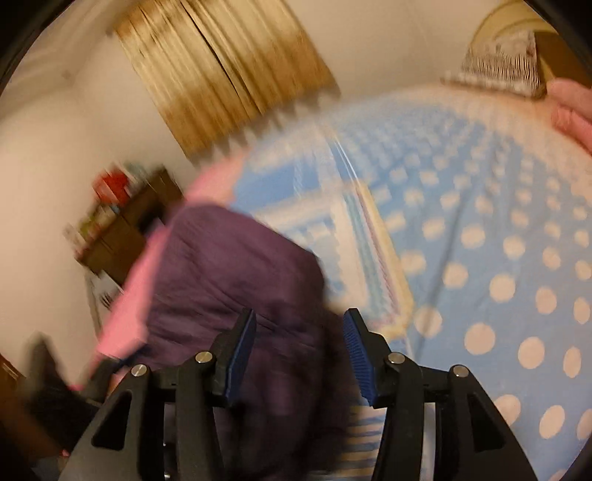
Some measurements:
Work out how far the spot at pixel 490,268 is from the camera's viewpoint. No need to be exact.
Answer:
About 15 centimeters.
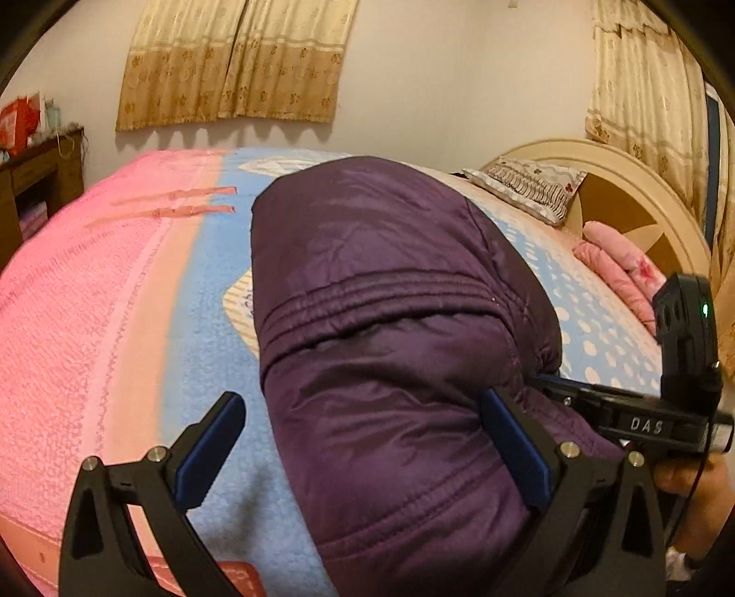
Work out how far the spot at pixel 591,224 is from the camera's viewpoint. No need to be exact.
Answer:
About 65 centimeters.
